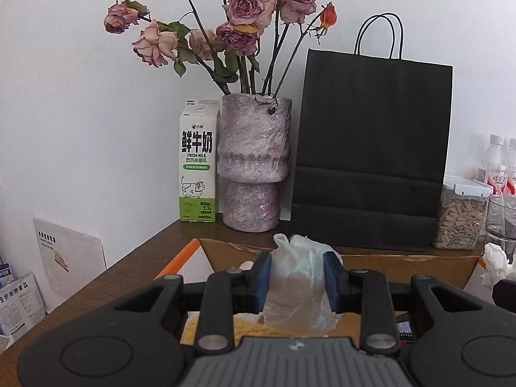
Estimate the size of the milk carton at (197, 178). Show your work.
True size ≈ 22.8 cm
Endpoints: (196, 221), (200, 100)
Size in pixels = √((200 − 196)² + (221 − 100)²) = 121 px
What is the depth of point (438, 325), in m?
0.06
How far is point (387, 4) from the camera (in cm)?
48.2
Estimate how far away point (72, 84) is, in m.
0.60
